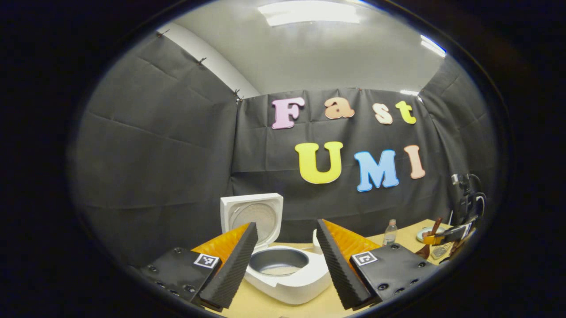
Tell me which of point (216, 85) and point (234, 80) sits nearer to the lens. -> point (216, 85)
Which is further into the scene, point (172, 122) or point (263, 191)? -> point (263, 191)
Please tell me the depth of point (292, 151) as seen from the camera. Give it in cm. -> 105.3 cm
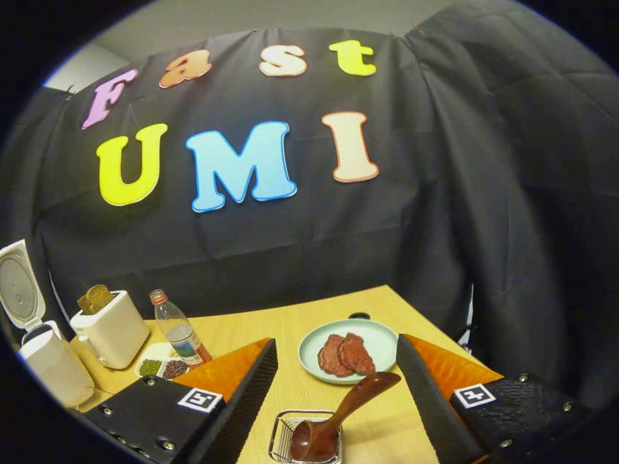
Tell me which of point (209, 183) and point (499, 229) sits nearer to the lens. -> point (499, 229)
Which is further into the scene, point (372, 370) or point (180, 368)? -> point (180, 368)
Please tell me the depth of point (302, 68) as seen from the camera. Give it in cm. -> 71.1 cm
